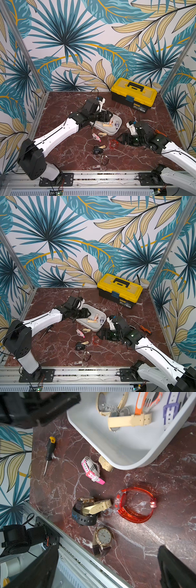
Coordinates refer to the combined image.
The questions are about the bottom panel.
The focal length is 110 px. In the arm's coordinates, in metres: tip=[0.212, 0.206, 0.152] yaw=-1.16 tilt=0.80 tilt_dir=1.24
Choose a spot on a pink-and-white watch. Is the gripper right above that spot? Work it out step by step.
Pink-and-white watch: at (91, 469)
Spot straight below the gripper: (152, 520)
Gap right in the picture: about -0.126 m
Gap up in the picture: about 0.099 m
Picture right, in the arm's axes = (cos(yaw), sin(yaw)) = (cos(-1.16), sin(-1.16)) = (0.399, -0.917)
Picture up, in the arm's axes = (-sin(yaw), cos(yaw)) = (0.917, 0.399)
Move = gap right * picture right + gap up * picture up = -0.126 * (0.399, -0.917) + 0.099 * (0.917, 0.399) = (0.041, 0.155) m
Target = tip + move = (0.212, 0.206) + (0.041, 0.155) = (0.253, 0.361) m
Distance to move = sqrt(0.041^2 + 0.155^2) = 0.160 m
Lined up (within 0.02 m)? 0.160 >= 0.02, so no
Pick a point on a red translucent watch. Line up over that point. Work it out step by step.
Red translucent watch: at (120, 500)
Spot straight below the gripper: (152, 520)
Gap right in the picture: about -0.048 m
Gap up in the picture: about 0.034 m
Picture right, in the arm's axes = (cos(yaw), sin(yaw)) = (cos(-1.16), sin(-1.16)) = (0.399, -0.917)
Picture up, in the arm's axes = (-sin(yaw), cos(yaw)) = (0.917, 0.399)
Move = gap right * picture right + gap up * picture up = -0.048 * (0.399, -0.917) + 0.034 * (0.917, 0.399) = (0.012, 0.058) m
Target = tip + move = (0.212, 0.206) + (0.012, 0.058) = (0.224, 0.264) m
Distance to move = sqrt(0.012^2 + 0.058^2) = 0.059 m
Lined up to begin with (within 0.02 m)? 0.059 >= 0.02, so no
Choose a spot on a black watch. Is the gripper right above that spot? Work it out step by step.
Black watch: at (84, 518)
Spot straight below the gripper: (152, 520)
Gap right in the picture: about -0.129 m
Gap up in the picture: about -0.006 m
Picture right, in the arm's axes = (cos(yaw), sin(yaw)) = (cos(-1.16), sin(-1.16)) = (0.399, -0.917)
Picture up, in the arm's axes = (-sin(yaw), cos(yaw)) = (0.917, 0.399)
Move = gap right * picture right + gap up * picture up = -0.129 * (0.399, -0.917) + (-0.006) * (0.917, 0.399) = (-0.057, 0.116) m
Target = tip + move = (0.212, 0.206) + (-0.057, 0.116) = (0.155, 0.322) m
Distance to move = sqrt((-0.057)^2 + 0.116^2) = 0.129 m
Lined up (within 0.02 m)? 0.129 >= 0.02, so no
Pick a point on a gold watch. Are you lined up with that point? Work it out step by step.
Gold watch: at (103, 538)
Spot straight below the gripper: (152, 520)
Gap right in the picture: about -0.099 m
Gap up in the picture: about -0.047 m
Picture right, in the arm's axes = (cos(yaw), sin(yaw)) = (cos(-1.16), sin(-1.16)) = (0.399, -0.917)
Picture up, in the arm's axes = (-sin(yaw), cos(yaw)) = (0.917, 0.399)
Move = gap right * picture right + gap up * picture up = -0.099 * (0.399, -0.917) + (-0.047) * (0.917, 0.399) = (-0.083, 0.072) m
Target = tip + move = (0.212, 0.206) + (-0.083, 0.072) = (0.129, 0.278) m
Distance to move = sqrt((-0.083)^2 + 0.072^2) = 0.110 m
Lined up (within 0.02 m)? 0.110 >= 0.02, so no
